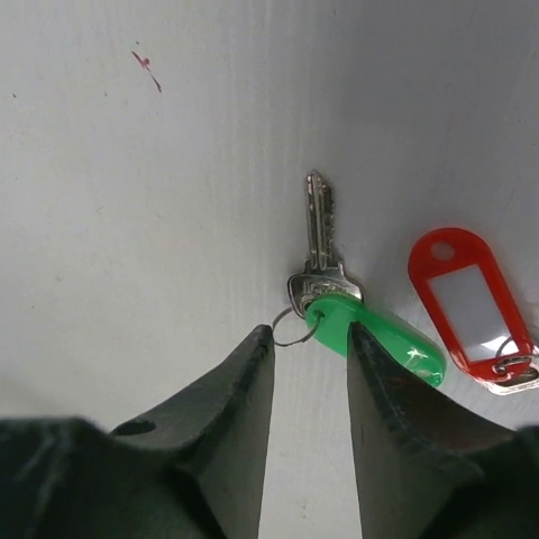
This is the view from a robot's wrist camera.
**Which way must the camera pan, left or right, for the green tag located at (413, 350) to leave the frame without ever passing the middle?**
Left

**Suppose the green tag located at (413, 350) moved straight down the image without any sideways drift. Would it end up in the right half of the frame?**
Yes

